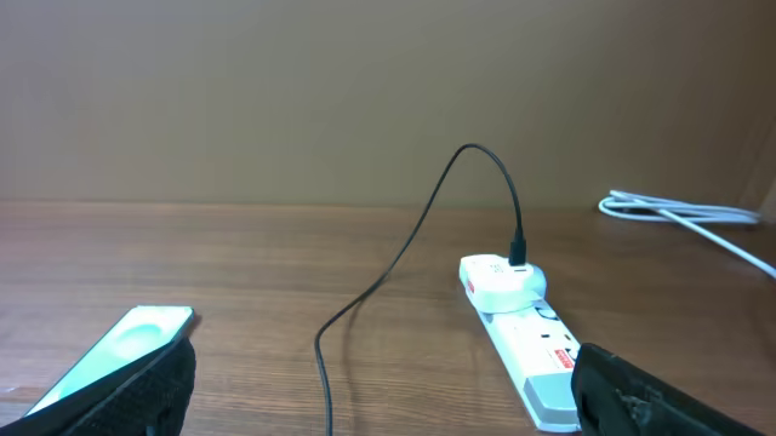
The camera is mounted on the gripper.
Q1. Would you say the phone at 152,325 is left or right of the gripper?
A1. Left.

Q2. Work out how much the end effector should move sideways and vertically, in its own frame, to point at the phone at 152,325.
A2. 8.7 inches to the left and 7.0 inches down.

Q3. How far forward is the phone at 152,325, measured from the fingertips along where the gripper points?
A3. 8.7 inches.

